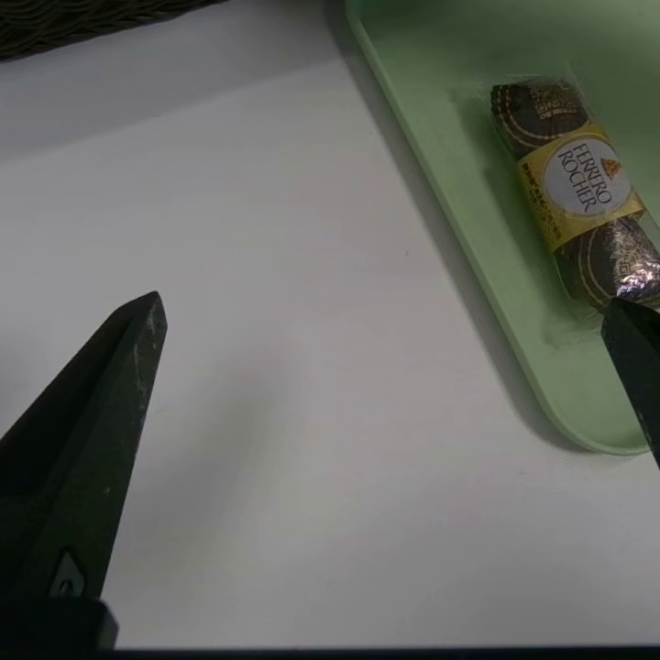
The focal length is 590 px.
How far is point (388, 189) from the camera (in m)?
0.27
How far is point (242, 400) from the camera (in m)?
0.24
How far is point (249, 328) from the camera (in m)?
0.25
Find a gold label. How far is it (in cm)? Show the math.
Position in the image: (576, 181)
Opposite edges: (554, 141), (596, 227)
Span in pixels = sqrt((596 - 554)**2 + (227 - 141)**2) = 96 px
Physical span ~ 4.2 cm
Distance = focal length * physical span / span in pixels = 590 * 4.2 / 96 = 25.8 cm
